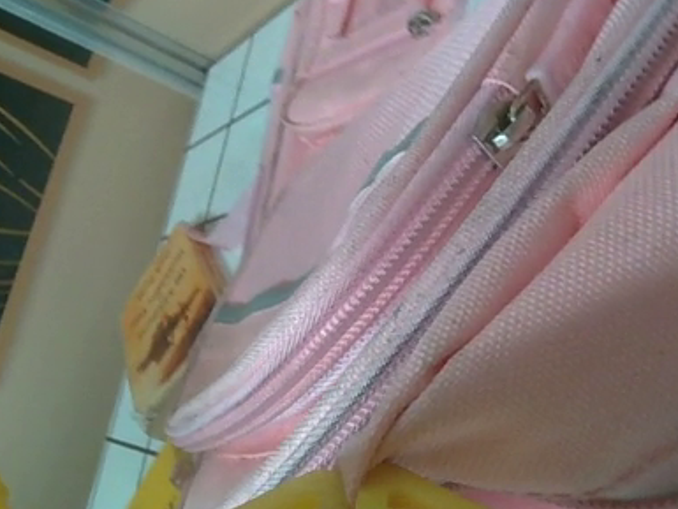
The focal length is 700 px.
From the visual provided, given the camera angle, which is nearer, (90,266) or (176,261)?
(176,261)

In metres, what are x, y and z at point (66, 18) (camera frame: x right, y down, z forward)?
(-0.292, -0.252, 0.737)

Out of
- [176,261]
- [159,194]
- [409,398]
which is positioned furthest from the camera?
[159,194]

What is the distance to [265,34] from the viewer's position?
646 millimetres

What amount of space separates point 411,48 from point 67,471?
0.587 meters

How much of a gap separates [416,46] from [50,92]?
0.565m

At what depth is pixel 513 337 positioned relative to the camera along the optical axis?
0.315 ft

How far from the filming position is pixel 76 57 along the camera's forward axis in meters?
0.757

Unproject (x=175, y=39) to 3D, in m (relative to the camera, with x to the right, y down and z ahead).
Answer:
(-0.186, -0.244, 0.785)

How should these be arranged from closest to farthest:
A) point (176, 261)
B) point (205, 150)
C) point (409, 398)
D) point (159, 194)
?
point (409, 398) < point (176, 261) < point (205, 150) < point (159, 194)

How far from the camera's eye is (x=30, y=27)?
2.405 ft

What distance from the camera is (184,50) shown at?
80.2 centimetres

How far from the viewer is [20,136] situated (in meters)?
0.717

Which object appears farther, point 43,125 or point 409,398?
point 43,125

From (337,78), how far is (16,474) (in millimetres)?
550

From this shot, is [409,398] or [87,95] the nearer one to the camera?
[409,398]

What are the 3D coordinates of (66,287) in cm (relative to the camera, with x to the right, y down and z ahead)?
(-28.5, 3.5, 72.2)

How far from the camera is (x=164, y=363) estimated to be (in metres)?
0.525

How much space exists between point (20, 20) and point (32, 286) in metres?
0.282

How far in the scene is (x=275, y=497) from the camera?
0.266 feet

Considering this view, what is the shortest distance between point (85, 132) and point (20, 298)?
0.191m

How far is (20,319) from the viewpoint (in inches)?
27.43

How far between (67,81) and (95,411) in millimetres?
352
